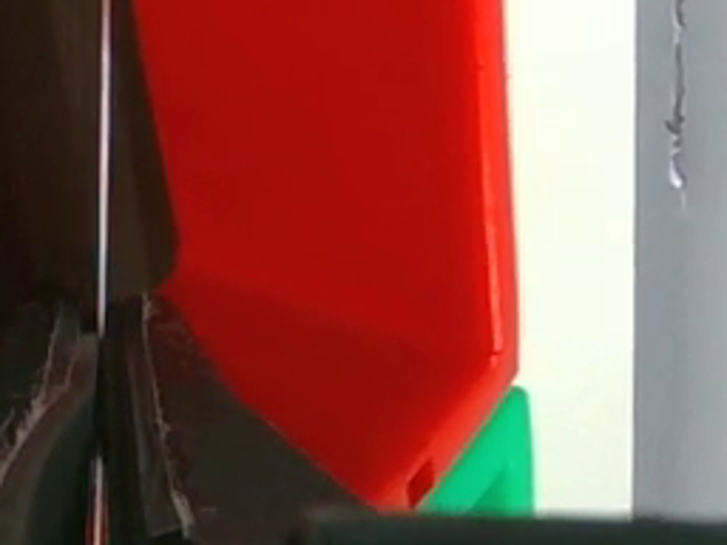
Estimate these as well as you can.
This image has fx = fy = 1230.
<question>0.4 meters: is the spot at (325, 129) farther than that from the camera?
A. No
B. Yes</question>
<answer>A</answer>
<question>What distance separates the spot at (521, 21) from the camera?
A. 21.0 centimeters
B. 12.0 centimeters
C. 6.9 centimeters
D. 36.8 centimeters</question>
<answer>D</answer>
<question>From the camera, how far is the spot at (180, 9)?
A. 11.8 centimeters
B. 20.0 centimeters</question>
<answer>B</answer>
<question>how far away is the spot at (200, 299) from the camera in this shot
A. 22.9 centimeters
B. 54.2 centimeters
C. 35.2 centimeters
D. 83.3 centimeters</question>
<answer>A</answer>
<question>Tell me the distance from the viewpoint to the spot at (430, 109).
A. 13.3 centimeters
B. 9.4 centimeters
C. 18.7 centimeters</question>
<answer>C</answer>
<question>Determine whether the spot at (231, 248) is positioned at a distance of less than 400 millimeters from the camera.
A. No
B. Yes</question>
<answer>B</answer>
